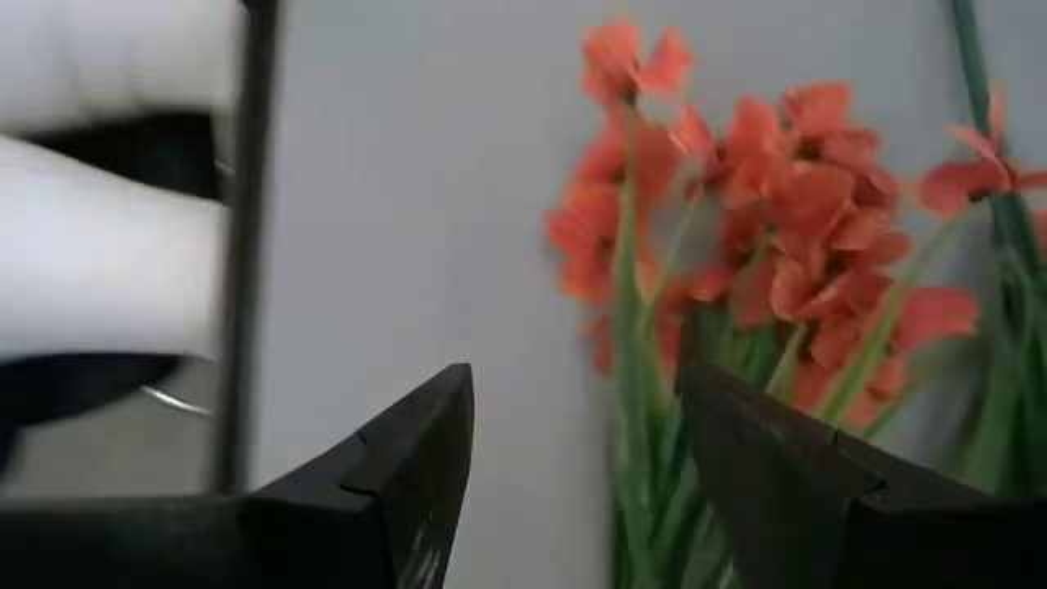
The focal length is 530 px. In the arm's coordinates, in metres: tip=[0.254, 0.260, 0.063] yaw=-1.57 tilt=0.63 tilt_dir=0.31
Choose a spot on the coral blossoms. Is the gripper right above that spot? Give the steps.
Coral blossoms: at (745, 229)
Where the gripper would land: (604, 401)
Offset right in the image ≈ 0.043 m
Offset up in the image ≈ 0.049 m
Image right, in the arm's axes = (cos(yaw), sin(yaw)) = (cos(-1.57), sin(-1.57)) = (0.001, -1.000)
Image up, in the arm's axes = (-sin(yaw), cos(yaw)) = (1.000, 0.001)
Move = offset right × image right + offset up × image up = 0.043 × (0.001, -1.000) + 0.049 × (1.000, 0.001) = (0.049, -0.043) m
Target = tip + move = (0.254, 0.260) + (0.049, -0.043) = (0.303, 0.217) m
Length of the move = √(0.049² + (-0.043)²) = 0.065 m
Lined up (within 0.02 m)? 0.065 ≥ 0.02, so no
